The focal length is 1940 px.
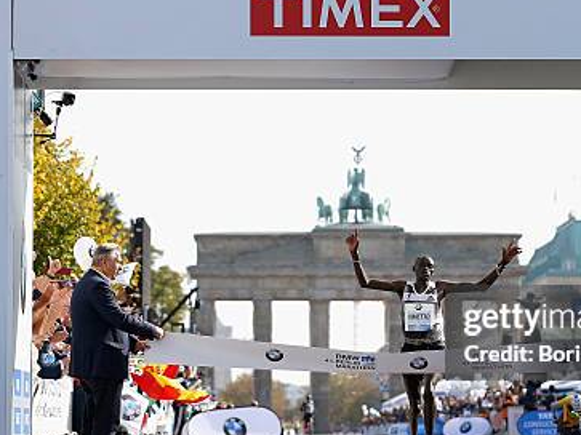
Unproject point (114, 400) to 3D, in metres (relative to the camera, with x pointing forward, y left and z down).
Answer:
(14.61, 1.32, 1.38)

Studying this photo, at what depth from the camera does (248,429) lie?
101 ft

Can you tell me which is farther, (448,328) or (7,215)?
(448,328)

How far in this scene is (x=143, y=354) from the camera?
15983mm

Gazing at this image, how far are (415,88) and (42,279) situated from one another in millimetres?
4574

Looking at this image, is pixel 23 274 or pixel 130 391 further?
pixel 130 391

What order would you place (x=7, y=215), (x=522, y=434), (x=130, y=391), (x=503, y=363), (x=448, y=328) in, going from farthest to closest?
(x=522, y=434) > (x=448, y=328) > (x=130, y=391) > (x=503, y=363) > (x=7, y=215)

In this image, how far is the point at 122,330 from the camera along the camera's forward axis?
47.8 ft

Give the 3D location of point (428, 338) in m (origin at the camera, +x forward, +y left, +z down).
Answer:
(16.37, -1.16, 1.02)

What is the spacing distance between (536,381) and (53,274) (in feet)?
137

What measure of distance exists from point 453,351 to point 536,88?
2.64 meters

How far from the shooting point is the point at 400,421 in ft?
244

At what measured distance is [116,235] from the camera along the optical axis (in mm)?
58524

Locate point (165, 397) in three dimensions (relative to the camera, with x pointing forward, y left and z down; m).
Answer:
(27.74, 1.78, 2.57)

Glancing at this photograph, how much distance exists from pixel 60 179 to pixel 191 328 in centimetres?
773

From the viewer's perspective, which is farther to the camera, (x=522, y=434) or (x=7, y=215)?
(x=522, y=434)

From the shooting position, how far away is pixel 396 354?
16021 mm

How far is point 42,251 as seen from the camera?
5053 centimetres

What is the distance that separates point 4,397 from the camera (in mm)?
13916

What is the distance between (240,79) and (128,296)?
16692 mm

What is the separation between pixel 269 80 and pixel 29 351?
9.41 ft

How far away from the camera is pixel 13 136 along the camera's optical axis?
46.5 feet

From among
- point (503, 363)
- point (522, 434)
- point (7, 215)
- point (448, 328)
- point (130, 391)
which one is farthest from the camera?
point (522, 434)
